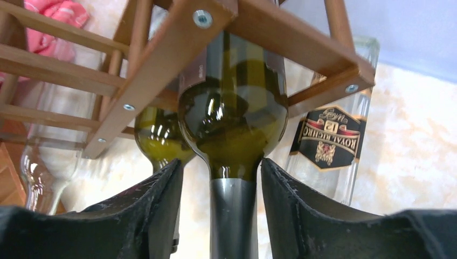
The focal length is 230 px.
If the brown wooden wine rack @ [253, 19] were picked up and set down at the green wine bottle @ [164, 147], which way would it have moved across the image: left or right? left
quick depth q: does the brown wooden wine rack @ [253, 19] need to go farther from the cam or closer to the cam to get to the green wine bottle @ [164, 147]? farther
If you start at the green wine bottle @ [164, 147] and move toward the brown wooden wine rack @ [253, 19] in the picture, do you go down or up? up
